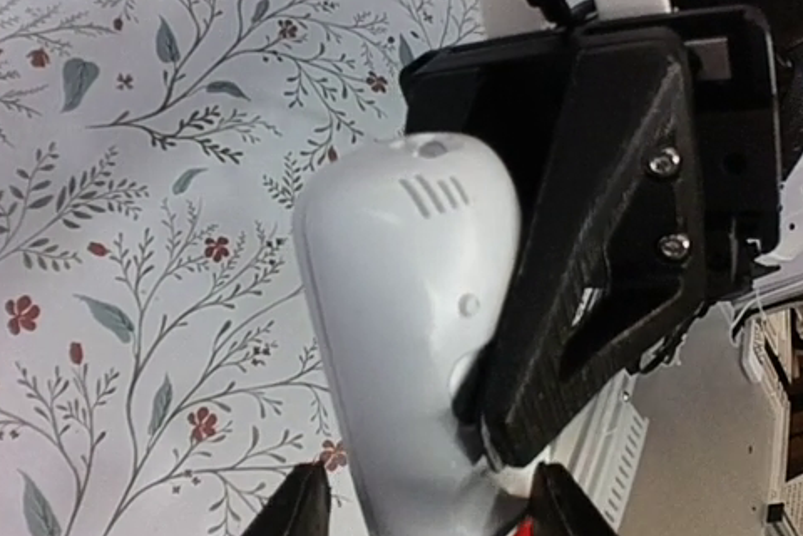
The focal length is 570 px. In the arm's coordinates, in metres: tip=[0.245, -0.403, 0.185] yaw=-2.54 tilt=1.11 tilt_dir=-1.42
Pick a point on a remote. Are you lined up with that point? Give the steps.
Remote: pixel (409, 357)
Spot straight below the gripper: (430, 493)
Offset right in the picture ~ -0.023 m
Offset up in the picture ~ 0.018 m
Picture right, in the arm's axes = (cos(yaw), sin(yaw)) = (cos(-2.54), sin(-2.54)) = (-0.824, -0.566)
Picture up, in the arm's axes = (-sin(yaw), cos(yaw)) = (0.566, -0.824)
Move = offset right * picture right + offset up * picture up = -0.023 * (-0.824, -0.566) + 0.018 * (0.566, -0.824) = (0.029, -0.002) m
Target = tip + move = (0.245, -0.403) + (0.029, -0.002) = (0.274, -0.405) m
Distance to move = sqrt(0.029**2 + (-0.002)**2) = 0.029 m
Lined up (within 0.02 m)? 0.029 >= 0.02, so no
